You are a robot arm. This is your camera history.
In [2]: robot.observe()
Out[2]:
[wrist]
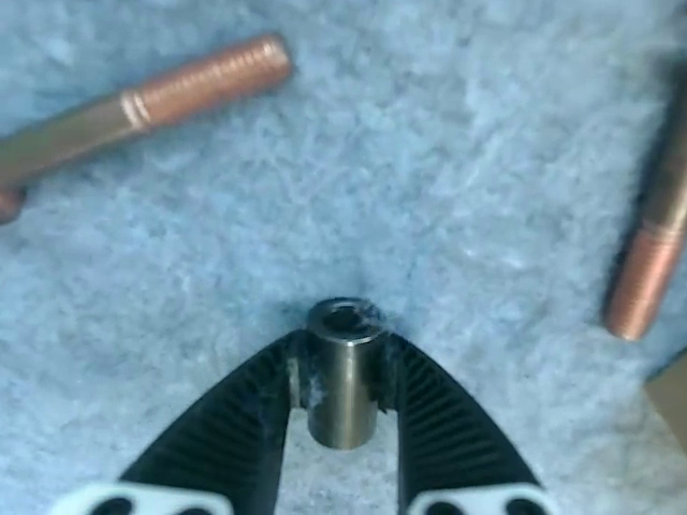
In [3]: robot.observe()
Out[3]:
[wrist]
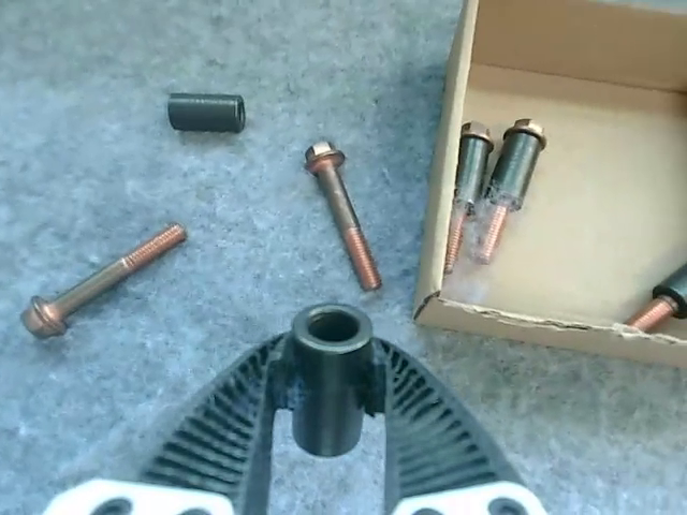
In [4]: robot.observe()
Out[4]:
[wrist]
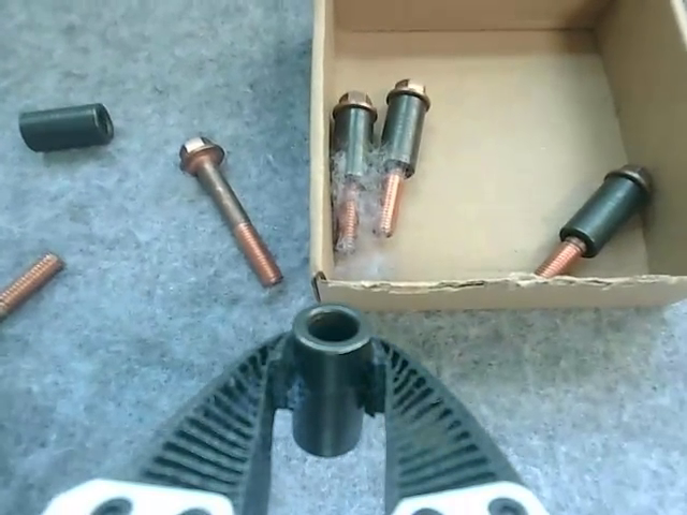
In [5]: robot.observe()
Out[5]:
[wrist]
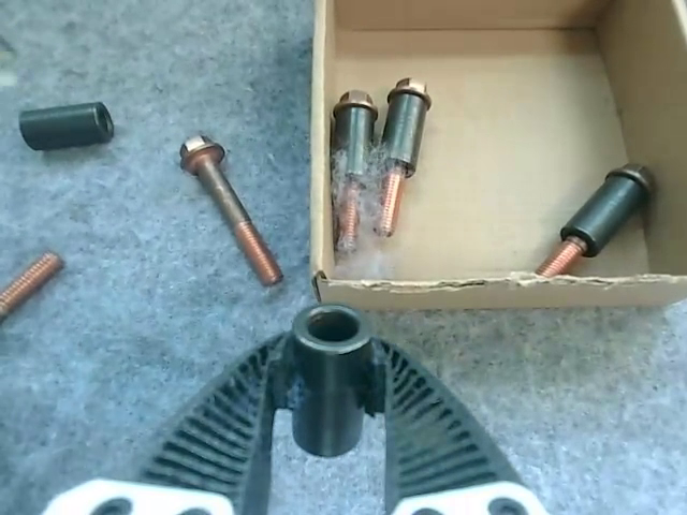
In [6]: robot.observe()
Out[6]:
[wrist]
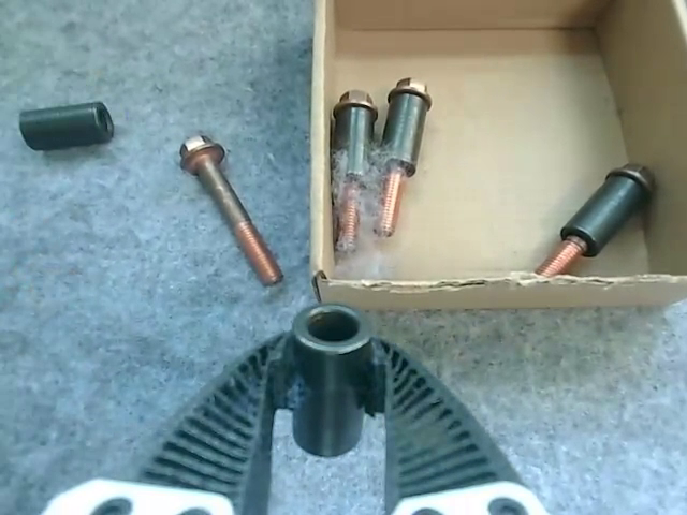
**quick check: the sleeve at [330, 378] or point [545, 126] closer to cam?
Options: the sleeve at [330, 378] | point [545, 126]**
the sleeve at [330, 378]

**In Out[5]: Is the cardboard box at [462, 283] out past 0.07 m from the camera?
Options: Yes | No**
Yes

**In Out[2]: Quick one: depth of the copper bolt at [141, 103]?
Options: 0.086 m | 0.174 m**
0.086 m

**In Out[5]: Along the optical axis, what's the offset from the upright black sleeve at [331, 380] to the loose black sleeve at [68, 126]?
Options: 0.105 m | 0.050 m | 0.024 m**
0.105 m

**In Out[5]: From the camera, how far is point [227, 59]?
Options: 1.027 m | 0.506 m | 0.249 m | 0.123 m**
0.249 m

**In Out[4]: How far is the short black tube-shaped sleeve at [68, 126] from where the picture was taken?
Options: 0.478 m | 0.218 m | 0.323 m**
0.218 m

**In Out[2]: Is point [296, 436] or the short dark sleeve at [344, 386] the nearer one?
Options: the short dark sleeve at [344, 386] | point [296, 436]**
the short dark sleeve at [344, 386]

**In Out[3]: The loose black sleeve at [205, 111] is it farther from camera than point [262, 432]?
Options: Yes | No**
Yes

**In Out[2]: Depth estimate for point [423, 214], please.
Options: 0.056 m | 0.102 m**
0.102 m

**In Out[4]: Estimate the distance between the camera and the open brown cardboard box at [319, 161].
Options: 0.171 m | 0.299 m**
0.171 m

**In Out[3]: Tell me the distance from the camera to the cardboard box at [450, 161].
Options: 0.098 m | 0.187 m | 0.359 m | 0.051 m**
0.187 m

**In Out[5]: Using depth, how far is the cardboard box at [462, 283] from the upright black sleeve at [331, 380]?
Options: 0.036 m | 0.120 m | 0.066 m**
0.066 m

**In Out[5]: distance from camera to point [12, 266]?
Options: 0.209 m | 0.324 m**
0.209 m

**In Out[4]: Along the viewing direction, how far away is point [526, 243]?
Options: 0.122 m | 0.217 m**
0.217 m

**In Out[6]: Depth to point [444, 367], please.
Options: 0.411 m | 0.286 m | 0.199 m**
0.199 m

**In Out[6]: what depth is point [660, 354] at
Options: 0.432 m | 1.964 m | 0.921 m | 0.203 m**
0.203 m

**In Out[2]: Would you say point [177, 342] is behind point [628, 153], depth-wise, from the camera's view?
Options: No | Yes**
Yes

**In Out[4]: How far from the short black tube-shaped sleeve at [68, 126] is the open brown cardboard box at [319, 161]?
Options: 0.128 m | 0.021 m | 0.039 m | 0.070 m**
0.128 m

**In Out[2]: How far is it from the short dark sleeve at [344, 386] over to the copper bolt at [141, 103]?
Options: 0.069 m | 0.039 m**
0.069 m

